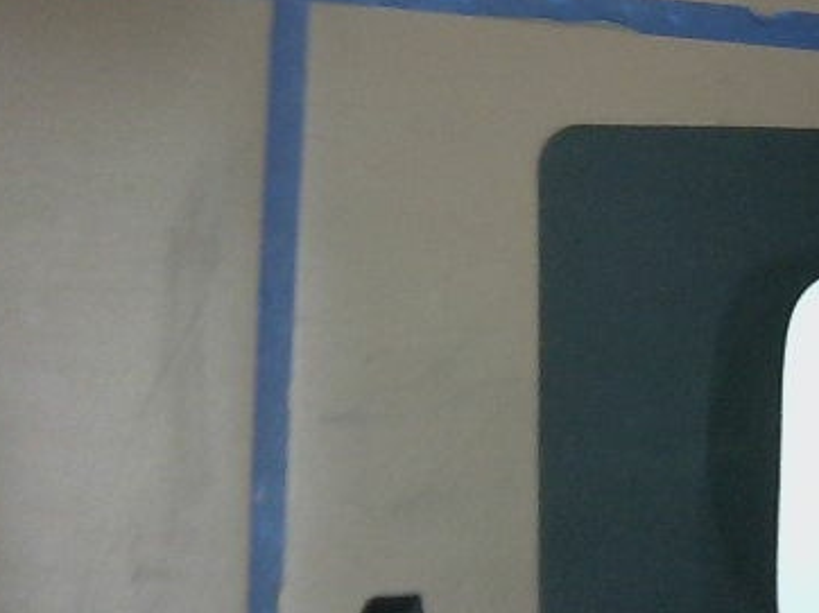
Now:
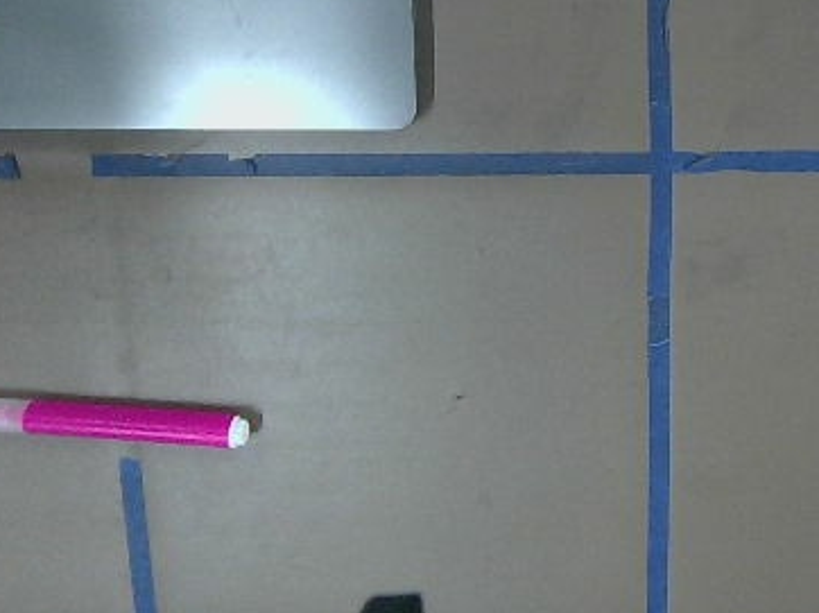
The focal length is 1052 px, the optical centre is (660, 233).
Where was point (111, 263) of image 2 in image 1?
out of view
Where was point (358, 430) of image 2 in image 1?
out of view
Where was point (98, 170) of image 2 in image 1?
out of view
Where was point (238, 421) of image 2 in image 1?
out of view
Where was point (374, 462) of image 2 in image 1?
out of view
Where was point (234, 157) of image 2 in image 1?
out of view
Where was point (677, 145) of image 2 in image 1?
out of view
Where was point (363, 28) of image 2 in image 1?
out of view
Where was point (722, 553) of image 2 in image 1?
out of view
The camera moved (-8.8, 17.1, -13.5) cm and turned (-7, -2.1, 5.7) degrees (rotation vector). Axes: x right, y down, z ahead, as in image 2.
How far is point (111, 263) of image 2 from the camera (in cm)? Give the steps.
Same point in image 1: out of view, so can't triangulate
Depth by eye ≈ 47.1 cm
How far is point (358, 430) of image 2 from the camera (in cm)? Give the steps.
Same point in image 1: out of view, so can't triangulate
Depth by eye ≈ 49.2 cm
